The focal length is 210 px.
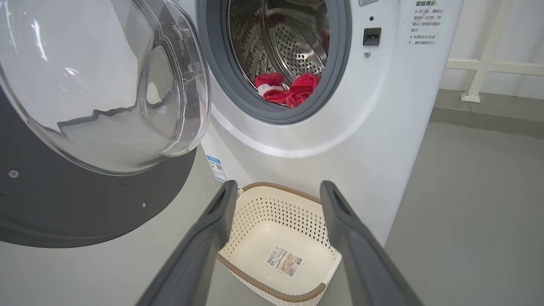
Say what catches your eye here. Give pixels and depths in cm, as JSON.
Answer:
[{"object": "clothes", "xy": [291, 92], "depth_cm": 49.4}, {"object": "blue label", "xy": [215, 166], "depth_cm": 72.8}, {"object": "basket", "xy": [276, 212], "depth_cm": 59.3}]

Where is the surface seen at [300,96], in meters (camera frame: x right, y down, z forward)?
(0.065, -0.174, 0.482)

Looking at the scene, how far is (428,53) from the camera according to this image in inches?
9.61

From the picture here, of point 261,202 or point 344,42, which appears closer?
point 344,42

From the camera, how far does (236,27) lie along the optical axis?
20.35 inches

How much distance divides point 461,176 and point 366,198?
0.498 m

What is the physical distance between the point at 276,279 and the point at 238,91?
46.5cm

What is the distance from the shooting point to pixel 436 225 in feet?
1.790

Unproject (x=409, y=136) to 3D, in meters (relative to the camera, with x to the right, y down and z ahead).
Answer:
(0.208, -0.054, 0.312)

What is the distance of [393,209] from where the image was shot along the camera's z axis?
407mm

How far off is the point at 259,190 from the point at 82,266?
591 mm

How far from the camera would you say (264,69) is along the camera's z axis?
0.599 m

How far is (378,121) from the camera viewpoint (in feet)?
1.069

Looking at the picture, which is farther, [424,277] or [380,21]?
[424,277]

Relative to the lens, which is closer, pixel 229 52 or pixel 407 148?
pixel 407 148

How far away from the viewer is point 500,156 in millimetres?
716

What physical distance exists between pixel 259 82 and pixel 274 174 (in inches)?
9.76

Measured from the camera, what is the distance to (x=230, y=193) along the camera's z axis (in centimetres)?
9.6
